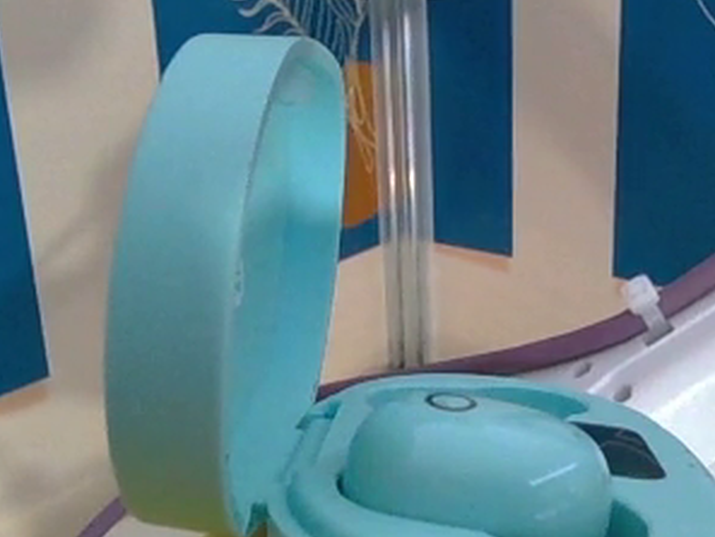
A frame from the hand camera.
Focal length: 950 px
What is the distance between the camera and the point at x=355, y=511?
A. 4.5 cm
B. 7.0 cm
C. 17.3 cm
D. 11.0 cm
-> B. 7.0 cm
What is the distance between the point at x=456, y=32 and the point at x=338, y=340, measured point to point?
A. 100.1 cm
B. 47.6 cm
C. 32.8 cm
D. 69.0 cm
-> C. 32.8 cm
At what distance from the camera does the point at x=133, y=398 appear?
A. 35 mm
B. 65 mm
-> B. 65 mm
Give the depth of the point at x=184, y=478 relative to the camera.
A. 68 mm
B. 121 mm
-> A. 68 mm
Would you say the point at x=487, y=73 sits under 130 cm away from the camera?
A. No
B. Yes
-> B. Yes
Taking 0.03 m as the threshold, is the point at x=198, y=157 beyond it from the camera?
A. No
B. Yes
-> B. Yes
